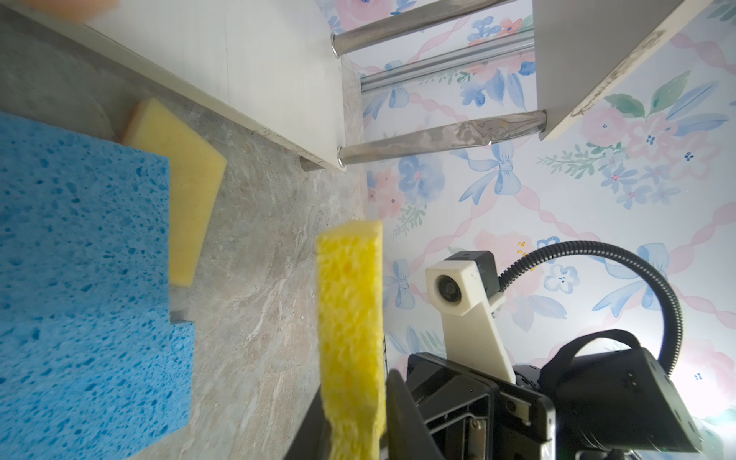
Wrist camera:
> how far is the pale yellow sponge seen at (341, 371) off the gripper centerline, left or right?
With respect to the gripper tips, the lateral displacement of the pale yellow sponge seen at (341, 371) is 0.5 cm to the left.
